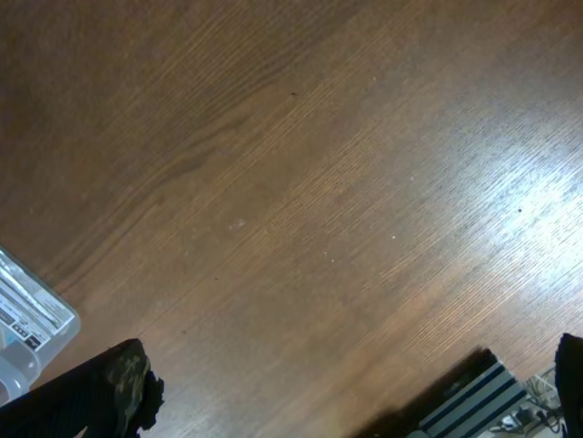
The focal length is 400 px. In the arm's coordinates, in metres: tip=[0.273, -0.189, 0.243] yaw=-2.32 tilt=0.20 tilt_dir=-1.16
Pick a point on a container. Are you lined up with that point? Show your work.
Container: pixel (16, 324)
Spot straight below the gripper: (315, 186)
Gap right in the picture ≈ -0.224 m
Gap up in the picture ≈ -0.091 m
Picture right, in the arm's axes = (cos(yaw), sin(yaw)) = (cos(-2.32), sin(-2.32)) = (-0.681, -0.732)
Picture up, in the arm's axes = (-sin(yaw), cos(yaw)) = (0.732, -0.681)
Move = gap right × picture right + gap up × picture up = -0.224 × (-0.681, -0.732) + (-0.091) × (0.732, -0.681) = (0.086, 0.226) m
Target = tip + move = (0.273, -0.189) + (0.086, 0.226) = (0.359, 0.037) m
Length of the move = √(0.086² + 0.226²) = 0.242 m
Lined up (within 0.02 m)? 0.242 ≥ 0.02, so no
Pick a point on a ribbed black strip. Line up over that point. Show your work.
Ribbed black strip: pixel (447, 409)
Spot straight below the gripper: (315, 186)
Gap right in the picture ≈ 0.129 m
Gap up in the picture ≈ -0.225 m
Picture right, in the arm's axes = (cos(yaw), sin(yaw)) = (cos(-2.32), sin(-2.32)) = (-0.681, -0.732)
Picture up, in the arm's axes = (-sin(yaw), cos(yaw)) = (0.732, -0.681)
Move = gap right × picture right + gap up × picture up = 0.129 × (-0.681, -0.732) + (-0.225) × (0.732, -0.681) = (-0.253, 0.059) m
Target = tip + move = (0.273, -0.189) + (-0.253, 0.059) = (0.020, -0.130) m
Length of the move = √((-0.253)² + 0.059²) = 0.260 m
Lined up before the move (within 0.02 m)? 0.260 ≥ 0.02, so no
